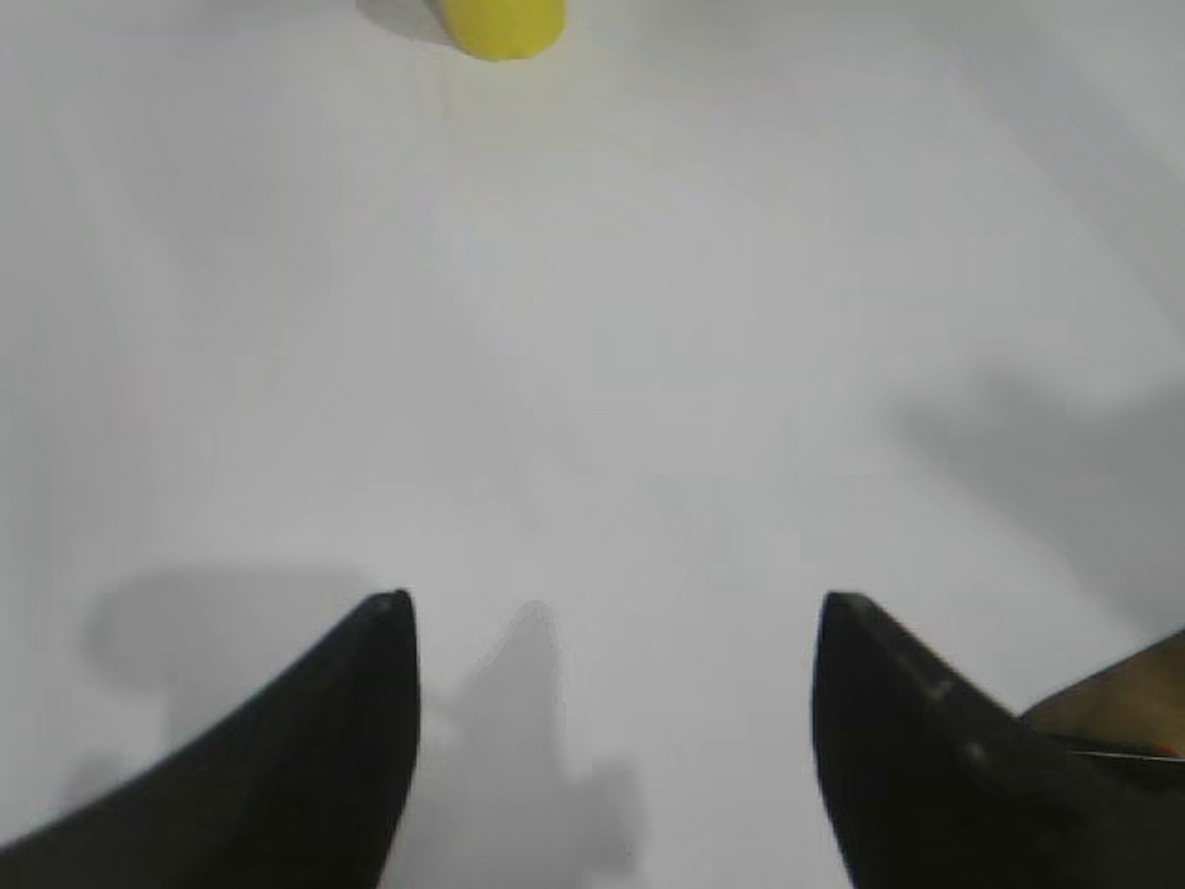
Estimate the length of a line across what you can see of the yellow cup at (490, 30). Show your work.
True size ≈ 4.3 cm
Edge pixels: (450, 30), (561, 30)
Size in the image = 561 - 450 = 111 px
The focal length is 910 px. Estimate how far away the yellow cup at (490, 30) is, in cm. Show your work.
Distance = focal length * true size / size in the image = 910 * 4.3 / 111 = 35.3 cm
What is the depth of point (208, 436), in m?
0.296
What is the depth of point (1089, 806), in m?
0.072
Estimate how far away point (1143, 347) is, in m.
0.298
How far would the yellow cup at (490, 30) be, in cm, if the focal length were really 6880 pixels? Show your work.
Distance = focal length * true size / size in the image = 6880 * 4.3 / 111 = 266.5 cm
